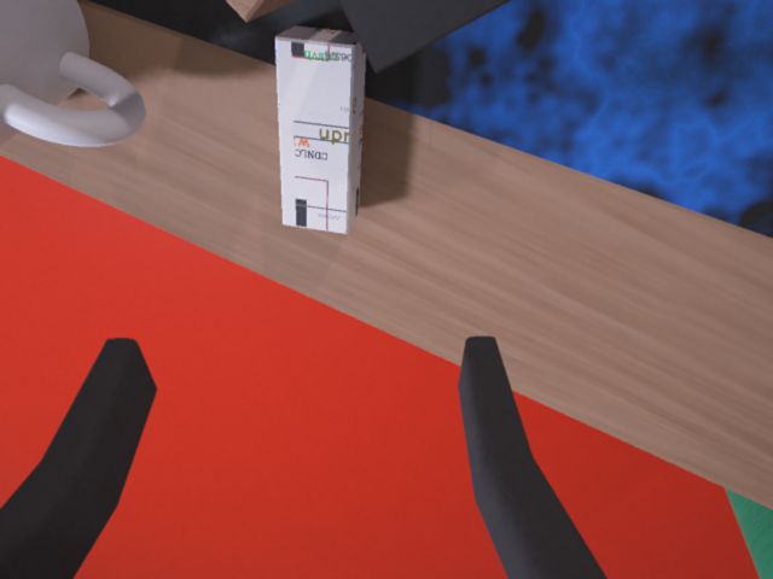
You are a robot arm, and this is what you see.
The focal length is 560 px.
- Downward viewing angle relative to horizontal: 54 degrees
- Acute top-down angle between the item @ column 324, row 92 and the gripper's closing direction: 87 degrees
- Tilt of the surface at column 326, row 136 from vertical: 90 degrees
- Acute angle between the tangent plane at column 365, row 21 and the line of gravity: 90 degrees
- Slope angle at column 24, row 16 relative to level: 83 degrees
